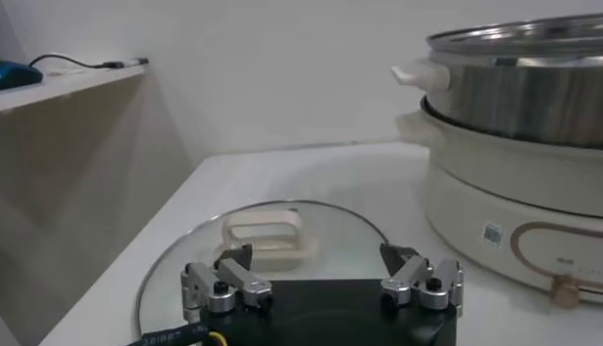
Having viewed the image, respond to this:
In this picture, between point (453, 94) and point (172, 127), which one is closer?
point (453, 94)

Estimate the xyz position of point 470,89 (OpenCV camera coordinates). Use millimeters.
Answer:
(146, -72, 275)

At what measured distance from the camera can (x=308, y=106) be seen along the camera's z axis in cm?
66.3

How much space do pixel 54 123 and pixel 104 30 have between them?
0.809 feet

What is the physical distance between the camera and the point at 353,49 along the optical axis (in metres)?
0.61

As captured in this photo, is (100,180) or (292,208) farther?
(100,180)

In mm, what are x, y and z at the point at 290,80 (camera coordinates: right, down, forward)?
(-22, -185, 643)

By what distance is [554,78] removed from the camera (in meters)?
0.22

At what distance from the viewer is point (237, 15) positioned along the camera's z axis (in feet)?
1.96

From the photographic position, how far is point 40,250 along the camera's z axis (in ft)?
2.80

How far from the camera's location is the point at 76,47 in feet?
2.11

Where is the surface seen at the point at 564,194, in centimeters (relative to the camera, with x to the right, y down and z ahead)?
(20.4, 1.7, 24.6)

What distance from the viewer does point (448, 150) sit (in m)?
0.32

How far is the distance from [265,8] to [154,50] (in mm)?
238

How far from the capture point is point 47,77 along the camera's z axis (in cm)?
54.8

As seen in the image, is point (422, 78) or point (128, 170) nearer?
point (422, 78)

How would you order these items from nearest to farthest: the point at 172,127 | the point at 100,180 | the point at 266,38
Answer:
1. the point at 266,38
2. the point at 172,127
3. the point at 100,180

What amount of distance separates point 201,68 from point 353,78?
30.5 cm

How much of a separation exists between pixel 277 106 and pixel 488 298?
19.81 inches

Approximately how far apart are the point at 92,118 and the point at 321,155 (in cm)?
50.8

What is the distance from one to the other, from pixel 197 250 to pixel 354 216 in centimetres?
20.9

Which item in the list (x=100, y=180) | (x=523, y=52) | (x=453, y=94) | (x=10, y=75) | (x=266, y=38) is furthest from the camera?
(x=100, y=180)

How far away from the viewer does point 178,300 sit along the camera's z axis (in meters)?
0.33
